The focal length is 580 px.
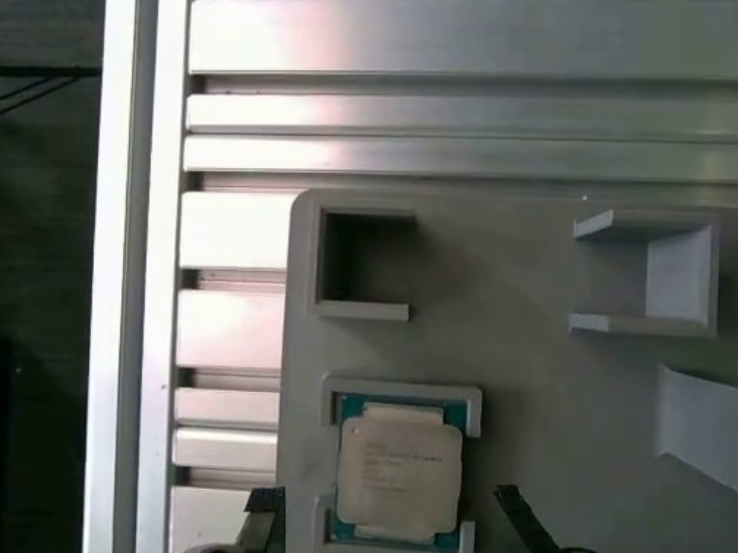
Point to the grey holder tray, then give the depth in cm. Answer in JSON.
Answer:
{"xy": [546, 365], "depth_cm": 21.8}

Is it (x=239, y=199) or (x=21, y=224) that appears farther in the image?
(x=21, y=224)

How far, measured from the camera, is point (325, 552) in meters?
0.21

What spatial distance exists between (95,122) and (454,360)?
1.12 m

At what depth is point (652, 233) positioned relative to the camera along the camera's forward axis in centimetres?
19.4

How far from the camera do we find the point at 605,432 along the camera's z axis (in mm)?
217

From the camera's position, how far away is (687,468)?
21.5cm

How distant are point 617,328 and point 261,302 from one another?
0.13 meters

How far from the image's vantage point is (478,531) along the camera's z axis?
0.699 feet

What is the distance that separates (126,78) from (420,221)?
13.5 centimetres

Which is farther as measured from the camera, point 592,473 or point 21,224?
point 21,224

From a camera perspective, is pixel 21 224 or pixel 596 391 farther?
pixel 21 224

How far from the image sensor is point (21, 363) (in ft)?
3.64

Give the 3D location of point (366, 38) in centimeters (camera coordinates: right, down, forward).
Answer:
(-0.1, -9.5, 23.3)

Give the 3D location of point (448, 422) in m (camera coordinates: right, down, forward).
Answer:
(0.029, 0.052, 0.208)

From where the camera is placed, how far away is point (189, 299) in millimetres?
234

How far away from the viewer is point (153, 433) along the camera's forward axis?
0.23 meters

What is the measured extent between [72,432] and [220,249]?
3.455ft
